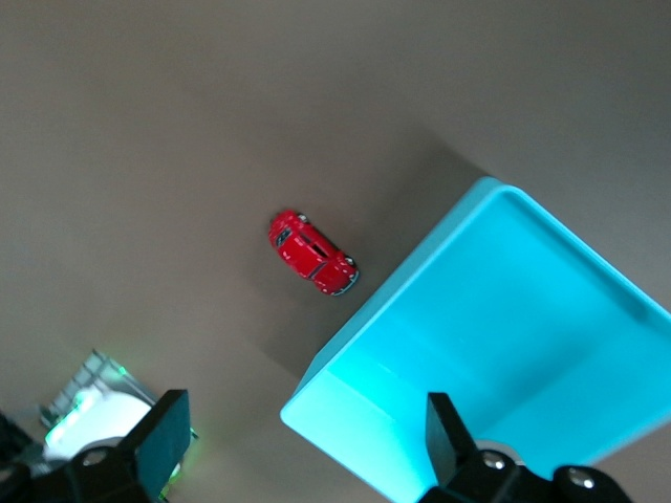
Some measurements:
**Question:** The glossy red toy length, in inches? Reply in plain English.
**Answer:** The physical length of the glossy red toy comes to roughly 4.0 inches.

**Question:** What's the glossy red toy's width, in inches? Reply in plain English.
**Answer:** To grasp the glossy red toy, the gripper must open about 1.7 inches.

